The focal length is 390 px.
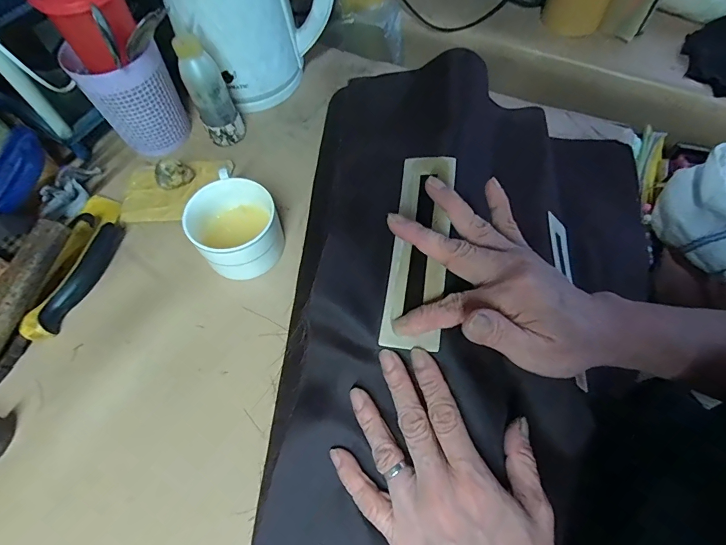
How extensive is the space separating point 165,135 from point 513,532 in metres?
0.525

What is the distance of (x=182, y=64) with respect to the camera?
1.380 ft

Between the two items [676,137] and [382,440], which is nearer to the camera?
[382,440]

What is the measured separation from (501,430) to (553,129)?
415mm

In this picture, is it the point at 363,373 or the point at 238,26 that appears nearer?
the point at 363,373

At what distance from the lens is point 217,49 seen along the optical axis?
46.0 cm

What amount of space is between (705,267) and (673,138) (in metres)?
0.299

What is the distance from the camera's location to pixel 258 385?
36.1 cm

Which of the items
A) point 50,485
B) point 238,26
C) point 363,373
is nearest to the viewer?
point 363,373

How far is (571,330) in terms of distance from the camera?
0.238 m

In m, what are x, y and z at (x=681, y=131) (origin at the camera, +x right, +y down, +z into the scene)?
(0.505, -0.223, 0.624)

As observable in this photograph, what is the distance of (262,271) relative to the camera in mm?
406

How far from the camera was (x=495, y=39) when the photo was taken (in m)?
0.641

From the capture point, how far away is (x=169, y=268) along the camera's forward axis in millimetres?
421

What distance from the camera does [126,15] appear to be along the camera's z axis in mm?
399

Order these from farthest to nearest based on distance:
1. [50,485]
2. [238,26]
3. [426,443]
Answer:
[238,26], [50,485], [426,443]

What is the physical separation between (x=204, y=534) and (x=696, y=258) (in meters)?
0.575

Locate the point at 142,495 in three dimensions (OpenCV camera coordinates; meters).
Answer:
(-0.179, 0.181, 0.320)

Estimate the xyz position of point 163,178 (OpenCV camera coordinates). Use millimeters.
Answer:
(-224, -105, 441)

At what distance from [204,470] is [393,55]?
67.2cm

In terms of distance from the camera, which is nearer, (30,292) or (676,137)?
(30,292)

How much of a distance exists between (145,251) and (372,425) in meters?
0.321

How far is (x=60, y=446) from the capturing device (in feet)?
1.098
